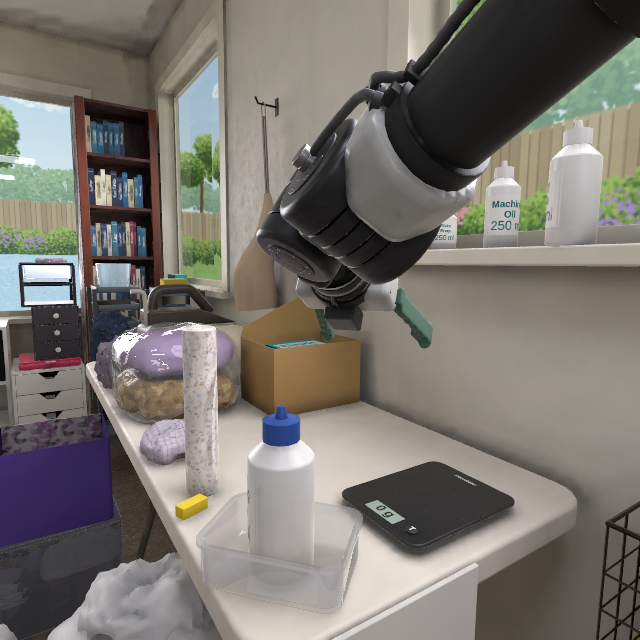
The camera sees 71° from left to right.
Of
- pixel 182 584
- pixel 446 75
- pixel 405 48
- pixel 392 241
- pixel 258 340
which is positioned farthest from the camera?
pixel 258 340

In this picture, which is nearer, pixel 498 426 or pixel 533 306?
pixel 533 306

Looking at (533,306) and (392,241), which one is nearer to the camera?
(392,241)

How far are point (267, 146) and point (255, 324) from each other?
786 millimetres

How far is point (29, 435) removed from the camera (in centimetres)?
150.4

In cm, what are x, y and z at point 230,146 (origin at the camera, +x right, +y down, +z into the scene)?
(-39.2, -75.9, 196.0)

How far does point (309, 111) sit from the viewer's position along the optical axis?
1.414m

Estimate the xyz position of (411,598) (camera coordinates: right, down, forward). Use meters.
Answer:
(0.103, 0.314, 0.505)

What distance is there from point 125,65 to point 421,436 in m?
3.177

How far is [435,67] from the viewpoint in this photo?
0.209 m

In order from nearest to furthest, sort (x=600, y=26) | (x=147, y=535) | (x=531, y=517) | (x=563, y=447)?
(x=600, y=26) < (x=531, y=517) < (x=563, y=447) < (x=147, y=535)

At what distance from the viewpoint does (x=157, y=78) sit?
114.18 inches

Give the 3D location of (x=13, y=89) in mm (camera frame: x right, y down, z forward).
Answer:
(-1860, -1399, 2720)

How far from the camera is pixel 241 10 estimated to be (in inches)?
70.32

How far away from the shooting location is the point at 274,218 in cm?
34.7

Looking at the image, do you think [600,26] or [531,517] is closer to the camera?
[600,26]

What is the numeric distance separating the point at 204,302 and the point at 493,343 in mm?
1162

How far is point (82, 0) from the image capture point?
7.863 feet

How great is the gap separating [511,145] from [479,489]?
4.560ft

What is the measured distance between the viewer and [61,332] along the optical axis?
2537 mm

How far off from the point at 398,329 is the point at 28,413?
7.522 feet

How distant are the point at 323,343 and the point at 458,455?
0.481 metres

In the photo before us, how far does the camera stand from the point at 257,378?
1.142 metres
